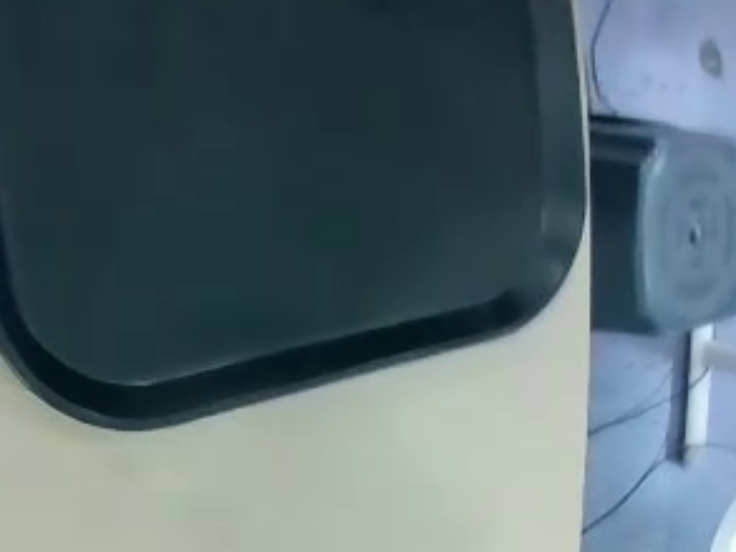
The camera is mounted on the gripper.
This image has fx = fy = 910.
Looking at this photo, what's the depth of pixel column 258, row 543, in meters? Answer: 0.358m from the camera.
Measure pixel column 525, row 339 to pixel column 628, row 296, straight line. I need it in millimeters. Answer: Somewhere around 761mm.
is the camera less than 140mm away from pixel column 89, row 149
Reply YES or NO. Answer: NO
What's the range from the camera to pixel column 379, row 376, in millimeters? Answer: Its depth is about 381mm.
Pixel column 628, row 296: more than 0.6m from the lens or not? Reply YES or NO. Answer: YES
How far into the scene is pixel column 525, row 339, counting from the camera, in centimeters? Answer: It's 42.3cm away.
